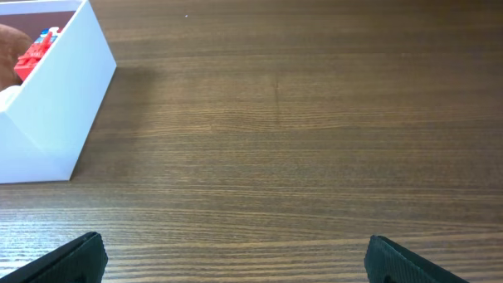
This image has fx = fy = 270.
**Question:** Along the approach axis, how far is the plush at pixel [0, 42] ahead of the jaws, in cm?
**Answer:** 22.6 cm

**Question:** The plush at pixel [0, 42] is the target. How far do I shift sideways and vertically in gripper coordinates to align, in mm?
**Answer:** left by 247 mm, then up by 56 mm

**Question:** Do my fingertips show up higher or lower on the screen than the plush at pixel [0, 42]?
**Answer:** lower

